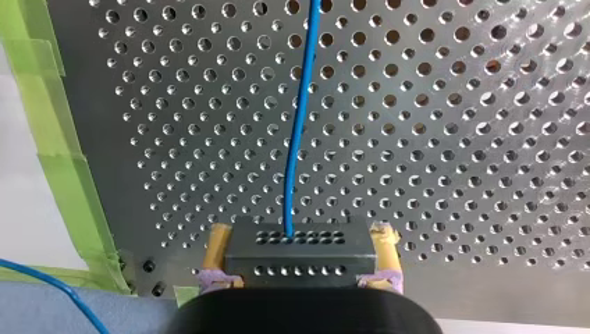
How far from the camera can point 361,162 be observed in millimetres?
299

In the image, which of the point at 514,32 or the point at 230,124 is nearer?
the point at 514,32

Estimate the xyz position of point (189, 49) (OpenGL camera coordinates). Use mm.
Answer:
(-70, 85, -276)

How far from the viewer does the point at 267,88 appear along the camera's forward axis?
281 mm

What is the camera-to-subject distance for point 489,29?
9.50 inches

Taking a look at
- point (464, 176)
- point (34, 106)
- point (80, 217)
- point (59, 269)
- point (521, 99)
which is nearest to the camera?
point (521, 99)

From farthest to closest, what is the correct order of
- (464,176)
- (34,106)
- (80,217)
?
(80,217) → (34,106) → (464,176)

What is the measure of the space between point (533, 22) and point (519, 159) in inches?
3.45

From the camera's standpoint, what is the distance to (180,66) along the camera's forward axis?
28.3 centimetres

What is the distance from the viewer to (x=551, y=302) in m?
0.337

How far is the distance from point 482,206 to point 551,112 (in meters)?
0.078

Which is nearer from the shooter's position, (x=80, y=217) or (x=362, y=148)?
(x=362, y=148)

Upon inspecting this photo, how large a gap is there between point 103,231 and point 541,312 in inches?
14.89

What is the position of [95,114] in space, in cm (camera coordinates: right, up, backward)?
(-15.0, 4.8, -31.3)

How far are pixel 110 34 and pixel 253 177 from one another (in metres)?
0.138

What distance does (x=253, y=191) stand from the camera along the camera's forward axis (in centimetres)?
32.6

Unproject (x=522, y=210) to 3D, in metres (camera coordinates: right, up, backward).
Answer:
(0.160, -0.023, -0.299)

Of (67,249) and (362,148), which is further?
(67,249)

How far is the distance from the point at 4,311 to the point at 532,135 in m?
0.536

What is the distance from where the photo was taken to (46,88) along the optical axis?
307mm

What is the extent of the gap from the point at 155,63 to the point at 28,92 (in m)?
0.107

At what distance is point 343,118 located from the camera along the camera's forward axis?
0.286 m

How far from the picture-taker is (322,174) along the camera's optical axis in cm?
30.9
